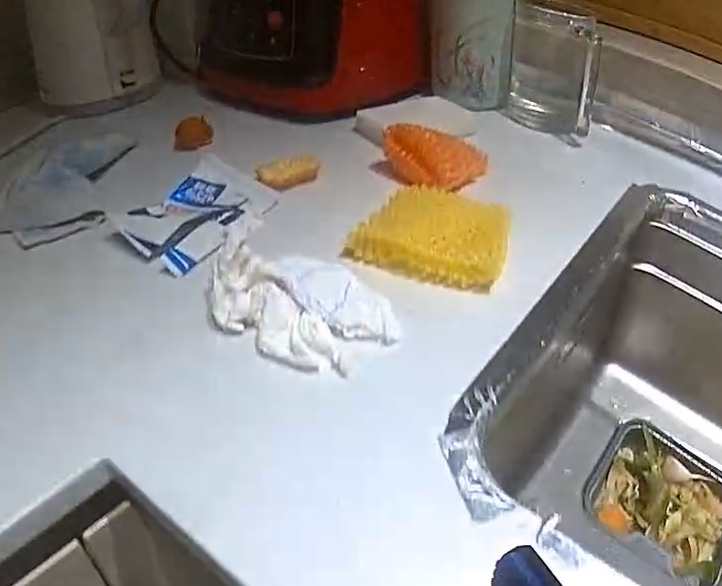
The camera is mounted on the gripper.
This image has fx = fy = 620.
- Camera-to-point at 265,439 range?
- 28.0 centimetres
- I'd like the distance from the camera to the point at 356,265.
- 39.6 centimetres
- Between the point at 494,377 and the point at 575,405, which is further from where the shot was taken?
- the point at 575,405
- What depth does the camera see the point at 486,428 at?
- 29.5 centimetres
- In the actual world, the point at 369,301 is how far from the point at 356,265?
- 5.4 centimetres
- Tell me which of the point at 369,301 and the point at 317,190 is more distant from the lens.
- the point at 317,190
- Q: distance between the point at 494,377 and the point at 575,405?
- 27.2 centimetres
